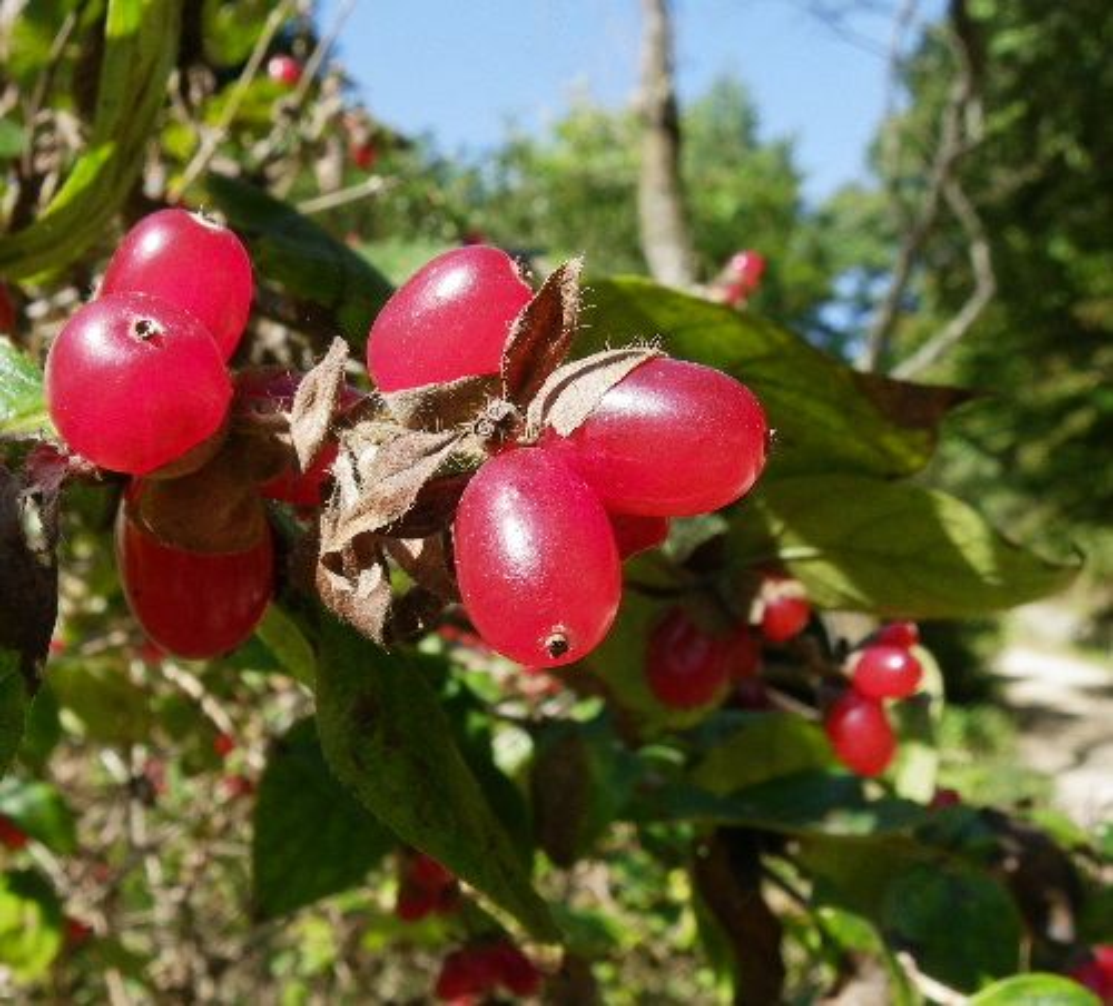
(1) How wide is the glossy red fruit at pixel x=535, y=559 where the fingers would close on it?
Solution: 9mm
(2) If I'm looking through this camera, how far away is the glossy red fruit at pixel x=535, y=559?
Solution: 104mm
(3) distance from camera to the withered leaf at pixel x=542, y=334?
Solution: 110mm
